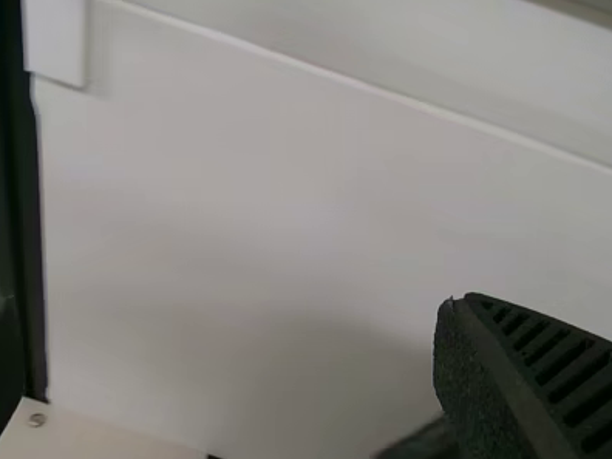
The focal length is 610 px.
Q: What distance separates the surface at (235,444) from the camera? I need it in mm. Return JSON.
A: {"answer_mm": 537}
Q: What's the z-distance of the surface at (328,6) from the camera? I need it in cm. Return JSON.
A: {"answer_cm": 43.4}
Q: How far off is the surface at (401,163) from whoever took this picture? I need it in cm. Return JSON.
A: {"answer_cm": 32.5}
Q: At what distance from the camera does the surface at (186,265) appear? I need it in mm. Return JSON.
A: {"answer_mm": 399}
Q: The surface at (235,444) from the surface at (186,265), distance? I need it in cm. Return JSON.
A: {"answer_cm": 22.1}
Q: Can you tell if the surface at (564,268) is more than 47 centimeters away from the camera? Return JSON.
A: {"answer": false}
